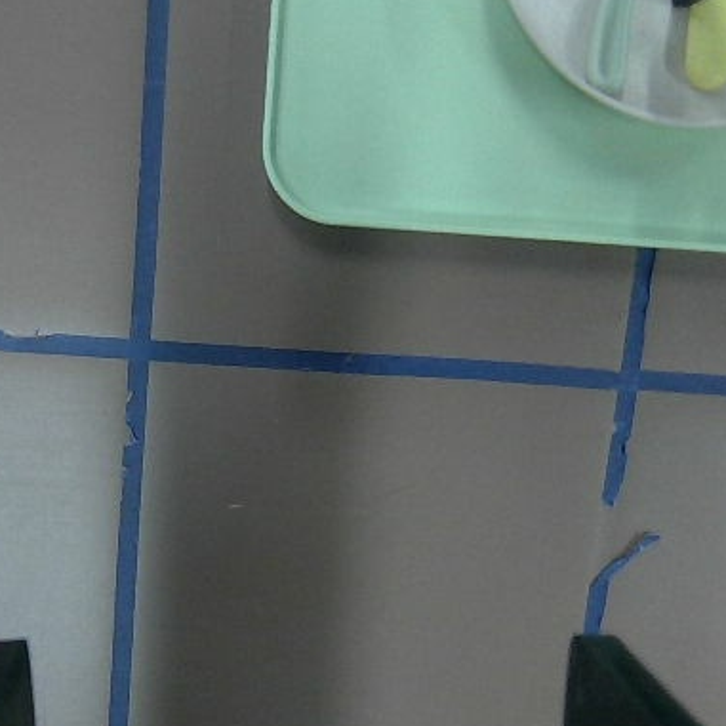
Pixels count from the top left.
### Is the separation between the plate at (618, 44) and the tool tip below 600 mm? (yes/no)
yes

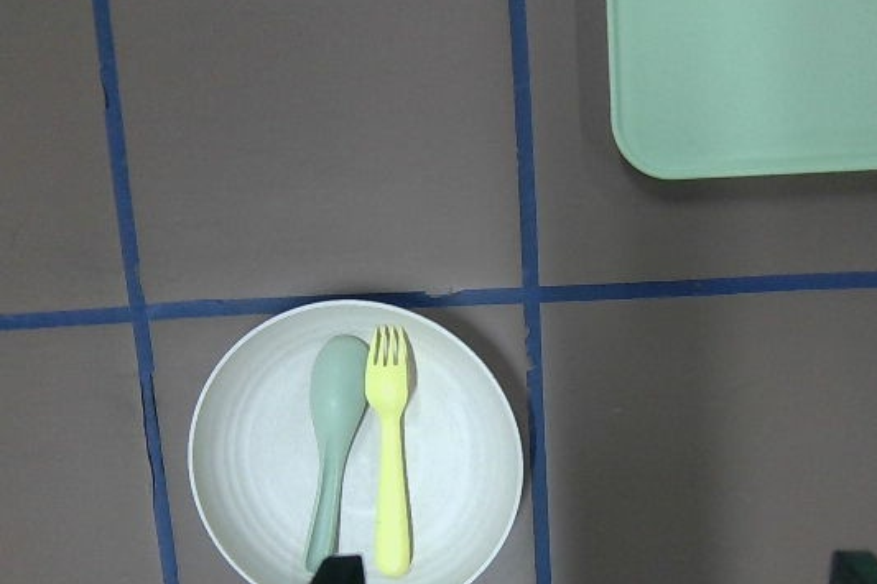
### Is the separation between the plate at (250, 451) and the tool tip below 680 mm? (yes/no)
yes

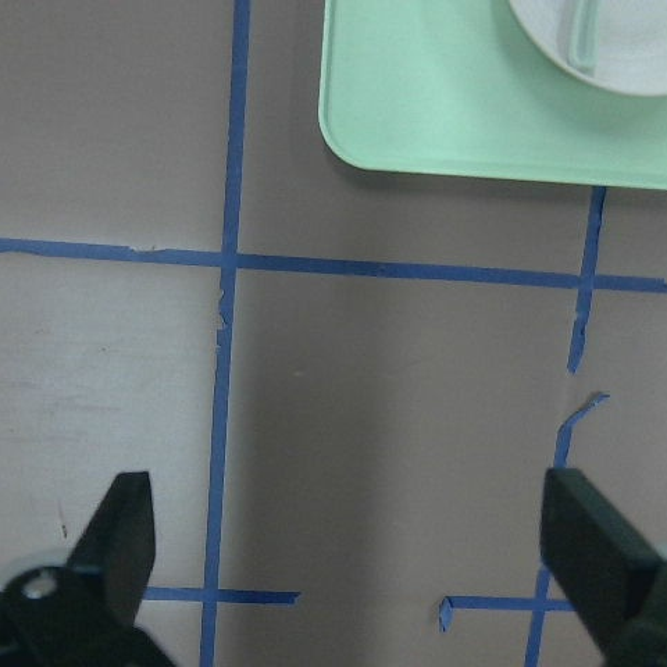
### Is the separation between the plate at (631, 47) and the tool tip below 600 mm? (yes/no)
yes

